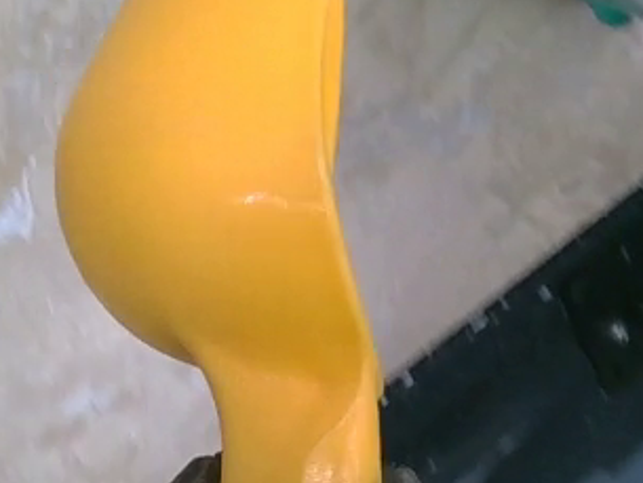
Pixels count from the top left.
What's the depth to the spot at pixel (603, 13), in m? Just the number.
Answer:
0.406
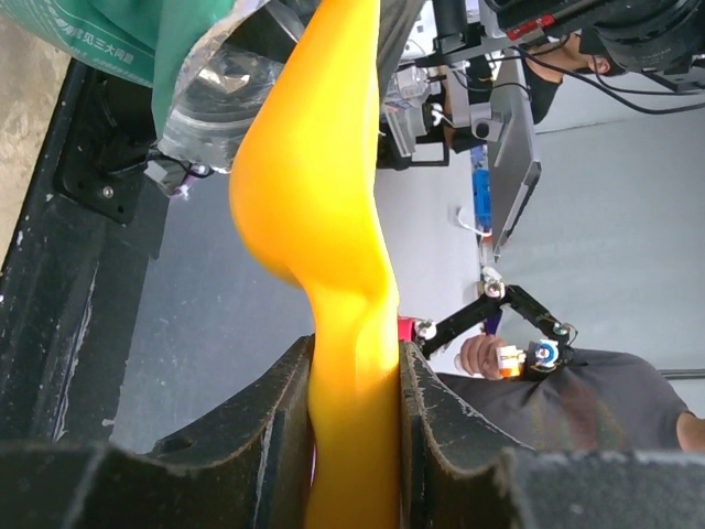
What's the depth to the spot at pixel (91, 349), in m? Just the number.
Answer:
0.377
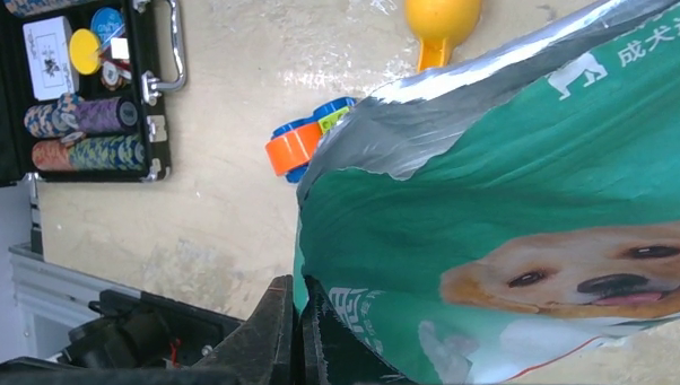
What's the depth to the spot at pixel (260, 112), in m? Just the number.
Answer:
0.517
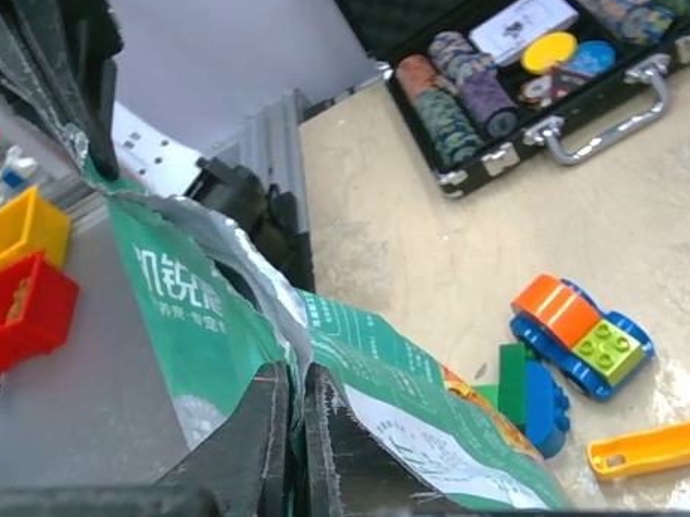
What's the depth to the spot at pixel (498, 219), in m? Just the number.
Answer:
0.603
